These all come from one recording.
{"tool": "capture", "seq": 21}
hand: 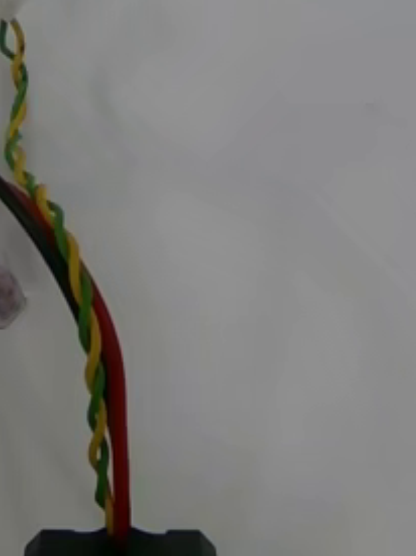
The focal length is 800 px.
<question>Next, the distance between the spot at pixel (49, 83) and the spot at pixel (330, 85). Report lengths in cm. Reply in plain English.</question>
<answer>About 4.6 cm, straight-line.</answer>
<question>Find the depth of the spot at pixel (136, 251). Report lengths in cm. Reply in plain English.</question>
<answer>Looks like 14.0 cm.</answer>
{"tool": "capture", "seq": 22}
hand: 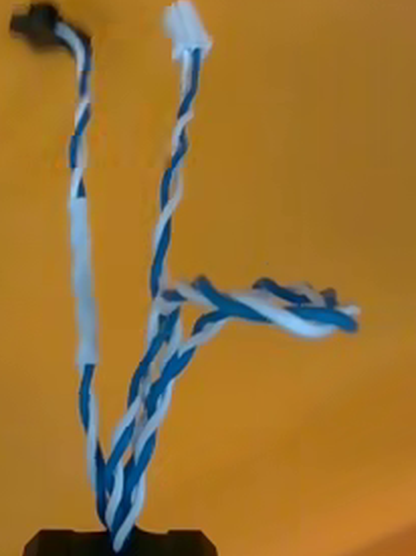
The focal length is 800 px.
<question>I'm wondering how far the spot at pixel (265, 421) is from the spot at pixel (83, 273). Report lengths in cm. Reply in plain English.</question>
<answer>Approximately 5.7 cm.</answer>
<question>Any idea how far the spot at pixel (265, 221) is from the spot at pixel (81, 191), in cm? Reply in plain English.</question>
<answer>It comes to 3.8 cm.</answer>
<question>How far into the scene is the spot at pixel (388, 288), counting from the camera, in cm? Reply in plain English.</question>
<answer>Somewhere near 17.5 cm.</answer>
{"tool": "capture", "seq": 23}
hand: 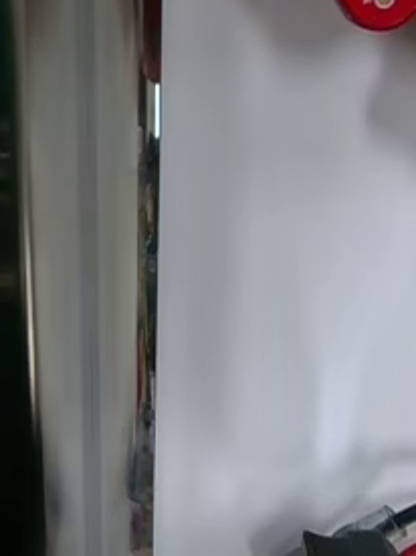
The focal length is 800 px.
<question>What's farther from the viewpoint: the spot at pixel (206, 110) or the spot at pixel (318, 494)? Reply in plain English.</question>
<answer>The spot at pixel (318, 494).</answer>
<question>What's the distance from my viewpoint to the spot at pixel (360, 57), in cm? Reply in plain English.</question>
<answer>Estimated at 9.7 cm.</answer>
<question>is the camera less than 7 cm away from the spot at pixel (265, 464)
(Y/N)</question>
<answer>N</answer>
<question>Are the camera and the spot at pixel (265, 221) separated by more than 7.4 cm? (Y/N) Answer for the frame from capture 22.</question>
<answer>Y</answer>
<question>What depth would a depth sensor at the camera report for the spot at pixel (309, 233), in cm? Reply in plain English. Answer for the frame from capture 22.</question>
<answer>The camera is 16.5 cm from the spot at pixel (309, 233).</answer>
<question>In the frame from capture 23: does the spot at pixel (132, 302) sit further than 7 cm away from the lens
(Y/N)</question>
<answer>Y</answer>
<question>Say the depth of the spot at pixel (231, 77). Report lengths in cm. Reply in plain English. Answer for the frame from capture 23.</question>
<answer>9.6 cm, roughly.</answer>
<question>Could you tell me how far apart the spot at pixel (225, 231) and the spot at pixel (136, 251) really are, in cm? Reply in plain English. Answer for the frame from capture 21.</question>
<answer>Somewhere around 1.6 cm.</answer>
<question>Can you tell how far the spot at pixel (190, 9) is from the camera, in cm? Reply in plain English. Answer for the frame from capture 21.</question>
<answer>I'd estimate 12.3 cm.</answer>
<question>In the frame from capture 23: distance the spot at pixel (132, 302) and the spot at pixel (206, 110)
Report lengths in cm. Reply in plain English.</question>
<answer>approx 2.7 cm</answer>
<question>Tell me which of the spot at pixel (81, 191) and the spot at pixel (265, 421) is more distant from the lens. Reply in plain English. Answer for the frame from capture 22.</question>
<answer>It's the spot at pixel (265, 421).</answer>
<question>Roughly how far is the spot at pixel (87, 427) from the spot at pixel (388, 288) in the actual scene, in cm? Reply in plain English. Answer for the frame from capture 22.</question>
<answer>7.2 cm</answer>
